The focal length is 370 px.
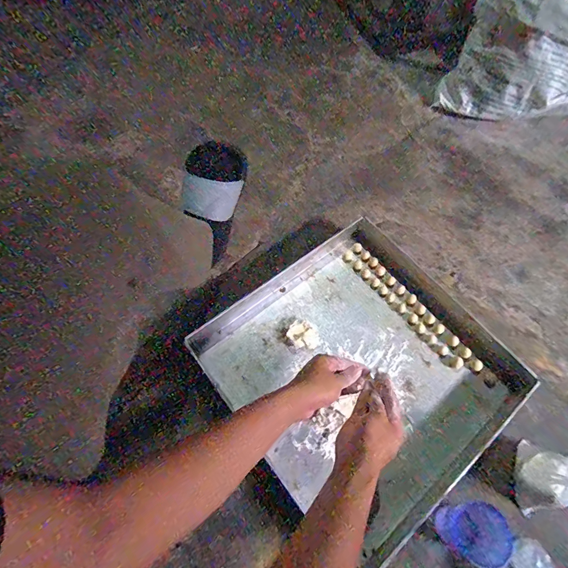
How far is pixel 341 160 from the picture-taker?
0.965m

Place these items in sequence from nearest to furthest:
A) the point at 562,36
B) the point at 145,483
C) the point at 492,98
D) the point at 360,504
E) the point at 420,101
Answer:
the point at 145,483, the point at 360,504, the point at 562,36, the point at 492,98, the point at 420,101

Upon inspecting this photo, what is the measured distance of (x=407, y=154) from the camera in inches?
39.26

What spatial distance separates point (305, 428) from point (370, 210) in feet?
1.704

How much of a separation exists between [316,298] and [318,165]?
38.2cm

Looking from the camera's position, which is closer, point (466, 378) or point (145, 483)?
point (145, 483)

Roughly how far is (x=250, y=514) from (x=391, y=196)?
2.483 ft

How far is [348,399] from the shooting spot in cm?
66.1

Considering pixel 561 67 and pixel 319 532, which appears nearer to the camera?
pixel 319 532

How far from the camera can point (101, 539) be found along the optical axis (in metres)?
0.349

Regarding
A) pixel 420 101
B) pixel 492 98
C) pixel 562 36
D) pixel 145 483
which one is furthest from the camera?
pixel 420 101

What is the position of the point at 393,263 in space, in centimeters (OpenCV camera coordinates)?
(24.1, -4.6, 81.1)

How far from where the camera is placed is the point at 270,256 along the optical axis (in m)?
0.821

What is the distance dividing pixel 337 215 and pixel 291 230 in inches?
4.81

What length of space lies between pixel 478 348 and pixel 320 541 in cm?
49.1

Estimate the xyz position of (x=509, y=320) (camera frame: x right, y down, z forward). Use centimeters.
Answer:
(47.8, 7.6, 77.9)

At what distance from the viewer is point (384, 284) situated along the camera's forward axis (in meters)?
0.792

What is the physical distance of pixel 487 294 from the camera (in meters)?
0.808

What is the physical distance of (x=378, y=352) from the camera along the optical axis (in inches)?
28.66

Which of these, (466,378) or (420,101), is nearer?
(466,378)

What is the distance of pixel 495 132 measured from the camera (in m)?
0.999

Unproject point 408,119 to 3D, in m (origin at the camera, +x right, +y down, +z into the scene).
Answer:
(0.364, -0.484, 1.061)

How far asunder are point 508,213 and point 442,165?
208 millimetres
